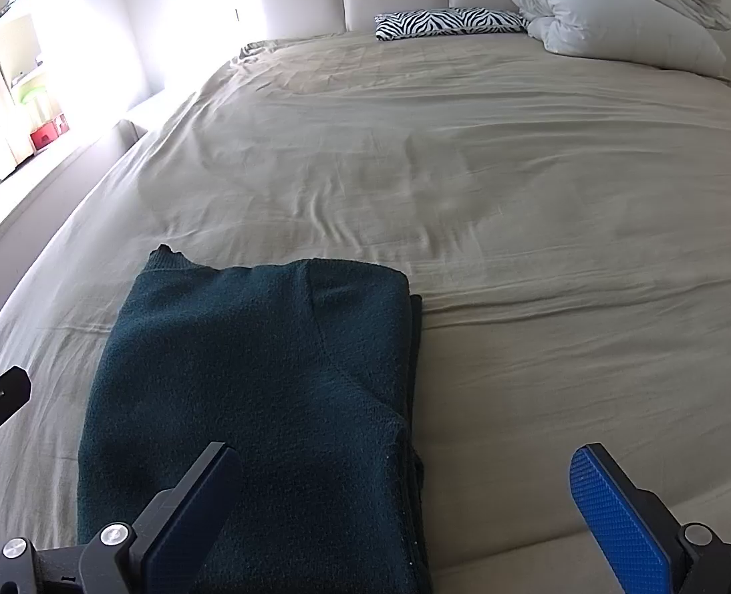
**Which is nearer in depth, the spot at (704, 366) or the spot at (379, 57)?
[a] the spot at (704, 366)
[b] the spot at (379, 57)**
[a]

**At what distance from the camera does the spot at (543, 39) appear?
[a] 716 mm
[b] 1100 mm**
[b]

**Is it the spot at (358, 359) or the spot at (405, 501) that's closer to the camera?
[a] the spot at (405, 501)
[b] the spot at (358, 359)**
[a]

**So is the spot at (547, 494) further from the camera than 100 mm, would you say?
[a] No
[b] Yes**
[b]

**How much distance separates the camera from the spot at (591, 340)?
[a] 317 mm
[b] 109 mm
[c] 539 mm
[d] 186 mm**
[a]

